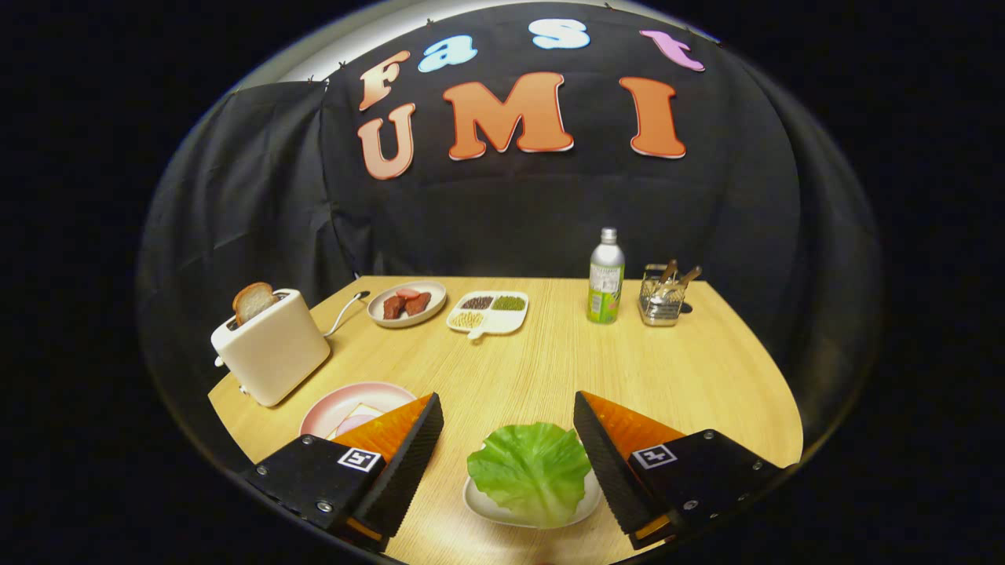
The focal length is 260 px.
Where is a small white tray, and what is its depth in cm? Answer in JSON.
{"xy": [500, 320], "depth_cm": 48.8}
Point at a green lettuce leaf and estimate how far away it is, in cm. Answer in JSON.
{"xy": [528, 469], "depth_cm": 19.0}
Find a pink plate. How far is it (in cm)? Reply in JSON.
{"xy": [381, 395], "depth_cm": 31.0}
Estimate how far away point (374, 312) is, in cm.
56.6
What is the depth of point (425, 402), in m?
0.125
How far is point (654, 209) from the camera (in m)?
0.606
